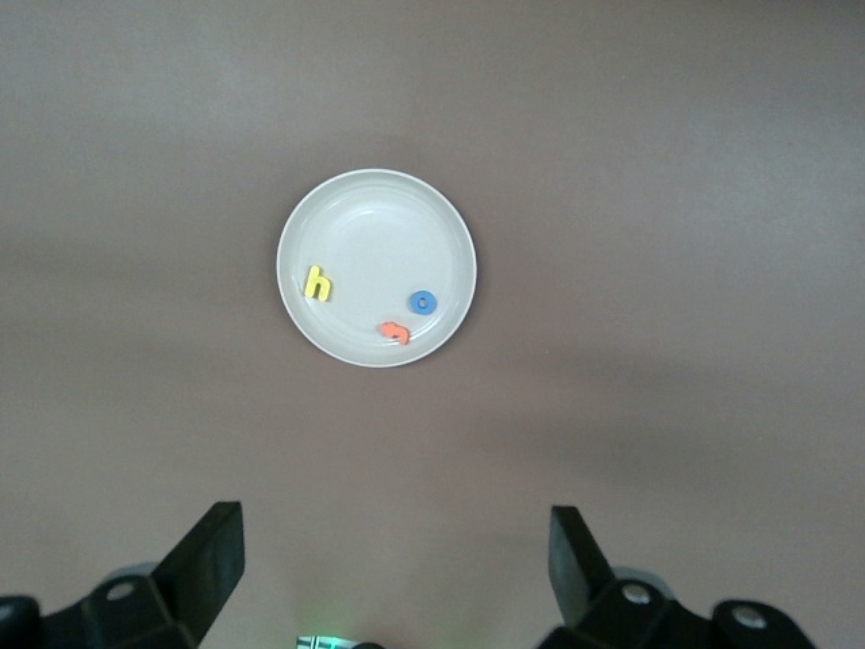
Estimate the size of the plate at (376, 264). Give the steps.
Real span ≈ 19.9 cm
Edges: (277, 268), (476, 268)
Apparent span = 476 − 277 = 199 px
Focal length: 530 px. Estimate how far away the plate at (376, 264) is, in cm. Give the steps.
Depth = focal length × real span ÷ apparent span = 530 × 19.9 ÷ 199 = 53.0 cm
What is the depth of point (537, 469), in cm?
59.4
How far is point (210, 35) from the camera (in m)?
0.50
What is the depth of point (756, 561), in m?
0.62
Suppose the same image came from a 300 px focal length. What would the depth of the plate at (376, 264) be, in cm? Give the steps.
Depth = focal length × real span ÷ apparent span = 300 × 19.9 ÷ 199 = 30.0 cm
